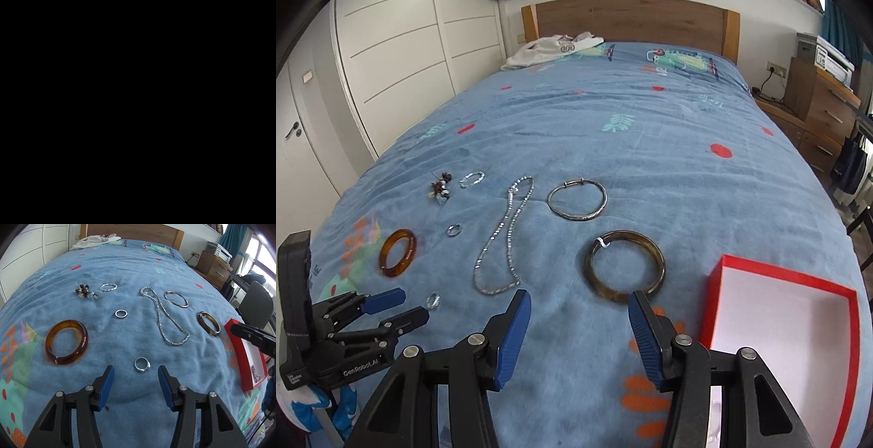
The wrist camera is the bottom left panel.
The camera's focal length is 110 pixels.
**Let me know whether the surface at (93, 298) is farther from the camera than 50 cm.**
No

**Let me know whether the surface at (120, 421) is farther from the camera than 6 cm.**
Yes

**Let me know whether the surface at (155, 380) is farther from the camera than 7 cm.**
Yes

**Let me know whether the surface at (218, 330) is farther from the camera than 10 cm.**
Yes

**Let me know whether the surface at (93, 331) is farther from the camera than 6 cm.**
Yes

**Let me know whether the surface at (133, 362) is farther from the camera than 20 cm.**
No

